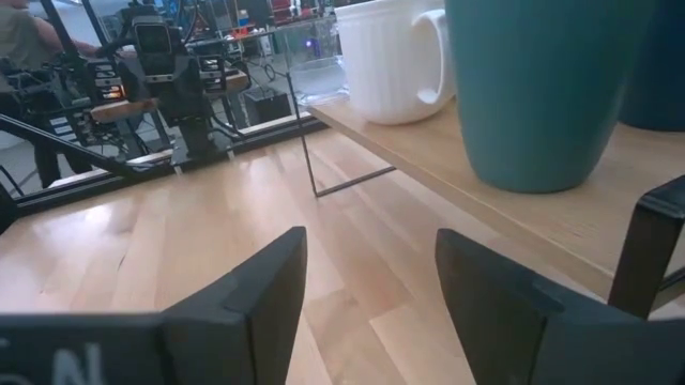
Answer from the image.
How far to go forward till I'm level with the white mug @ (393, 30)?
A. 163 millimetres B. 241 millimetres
A
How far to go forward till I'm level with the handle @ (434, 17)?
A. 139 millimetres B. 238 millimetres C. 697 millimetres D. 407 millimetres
A
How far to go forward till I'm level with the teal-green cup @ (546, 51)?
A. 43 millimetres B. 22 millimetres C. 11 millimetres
A
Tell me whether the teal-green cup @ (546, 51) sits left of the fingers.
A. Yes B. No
B
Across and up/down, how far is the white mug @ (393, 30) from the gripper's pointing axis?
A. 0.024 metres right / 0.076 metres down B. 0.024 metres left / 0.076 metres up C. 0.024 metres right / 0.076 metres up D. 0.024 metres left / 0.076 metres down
C
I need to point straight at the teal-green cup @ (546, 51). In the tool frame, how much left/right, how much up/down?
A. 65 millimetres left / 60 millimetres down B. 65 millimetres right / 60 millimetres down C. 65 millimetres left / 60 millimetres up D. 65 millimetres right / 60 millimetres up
D
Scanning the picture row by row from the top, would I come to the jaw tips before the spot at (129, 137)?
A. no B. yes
A
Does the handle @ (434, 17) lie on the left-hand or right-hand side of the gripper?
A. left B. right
B
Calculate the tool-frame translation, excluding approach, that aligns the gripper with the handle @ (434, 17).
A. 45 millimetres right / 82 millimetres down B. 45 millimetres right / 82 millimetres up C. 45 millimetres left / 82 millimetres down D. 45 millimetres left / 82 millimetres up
B
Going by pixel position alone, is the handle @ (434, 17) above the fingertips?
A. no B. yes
B
